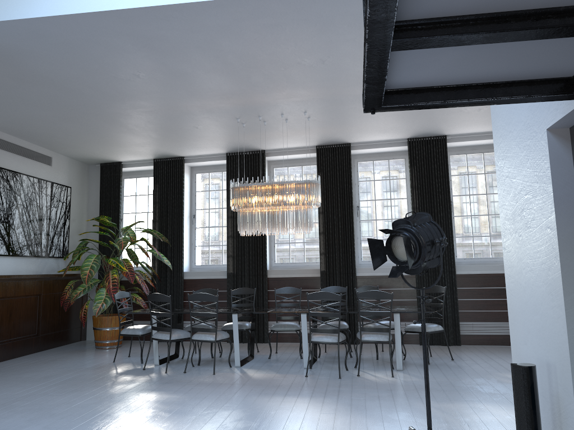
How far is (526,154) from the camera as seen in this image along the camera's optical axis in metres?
2.91

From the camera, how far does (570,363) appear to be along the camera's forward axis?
2413 millimetres

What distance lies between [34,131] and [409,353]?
6.32 metres

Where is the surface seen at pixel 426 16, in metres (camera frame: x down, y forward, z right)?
(-0.56, 1.55, 0.44)

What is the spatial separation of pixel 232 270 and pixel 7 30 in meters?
5.31

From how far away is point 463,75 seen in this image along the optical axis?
204 cm

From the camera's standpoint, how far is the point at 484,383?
16.8 ft

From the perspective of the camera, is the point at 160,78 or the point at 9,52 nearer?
the point at 9,52

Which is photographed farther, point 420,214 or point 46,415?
point 46,415

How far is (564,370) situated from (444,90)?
1543 millimetres

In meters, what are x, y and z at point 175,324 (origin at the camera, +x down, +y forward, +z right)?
(2.27, 8.72, -1.96)

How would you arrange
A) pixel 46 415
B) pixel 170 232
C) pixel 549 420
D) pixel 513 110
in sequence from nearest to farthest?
pixel 549 420 < pixel 513 110 < pixel 46 415 < pixel 170 232

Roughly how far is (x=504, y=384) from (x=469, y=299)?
107 inches

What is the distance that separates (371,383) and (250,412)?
1.58 m

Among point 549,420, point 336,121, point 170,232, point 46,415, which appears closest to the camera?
point 549,420

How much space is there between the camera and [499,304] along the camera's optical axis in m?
7.57

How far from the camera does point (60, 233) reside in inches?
338

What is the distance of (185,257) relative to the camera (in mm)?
9078

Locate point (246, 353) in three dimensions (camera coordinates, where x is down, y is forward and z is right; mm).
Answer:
(2337, 7316, -590)

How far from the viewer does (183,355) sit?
6997 mm

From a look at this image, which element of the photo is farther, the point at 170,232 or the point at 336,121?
the point at 170,232

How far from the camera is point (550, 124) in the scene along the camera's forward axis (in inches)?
99.5

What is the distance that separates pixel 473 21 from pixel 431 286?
78.5 inches
